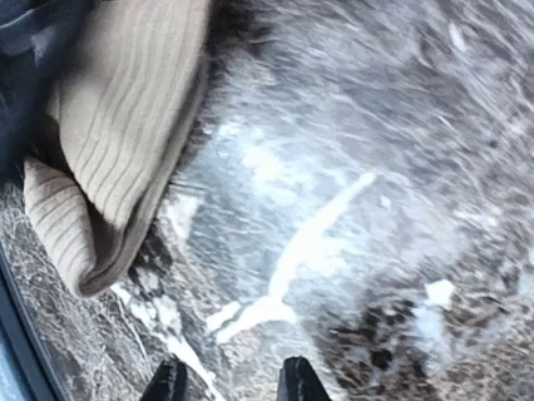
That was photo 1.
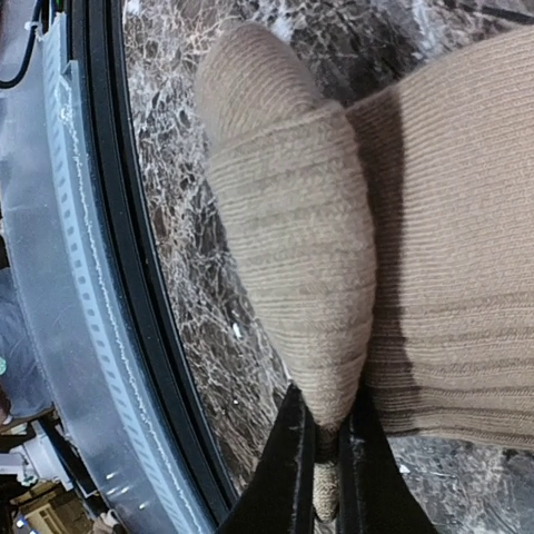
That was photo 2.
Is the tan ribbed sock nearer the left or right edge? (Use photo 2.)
right
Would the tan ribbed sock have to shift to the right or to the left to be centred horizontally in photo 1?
right
